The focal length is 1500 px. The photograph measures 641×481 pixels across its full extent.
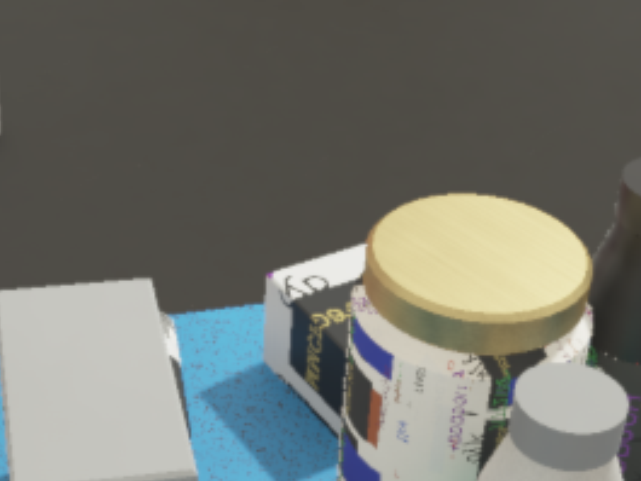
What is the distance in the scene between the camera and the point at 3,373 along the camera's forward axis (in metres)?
0.451

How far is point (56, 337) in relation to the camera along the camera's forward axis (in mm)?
467

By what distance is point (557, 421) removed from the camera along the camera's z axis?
15.27 inches

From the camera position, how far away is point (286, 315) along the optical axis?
0.564 m

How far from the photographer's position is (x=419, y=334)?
42.8 centimetres

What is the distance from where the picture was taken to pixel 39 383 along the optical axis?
448 millimetres

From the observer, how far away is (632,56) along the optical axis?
2.616 metres

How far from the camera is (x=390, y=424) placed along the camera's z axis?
1.465ft

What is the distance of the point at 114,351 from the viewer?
0.463 metres
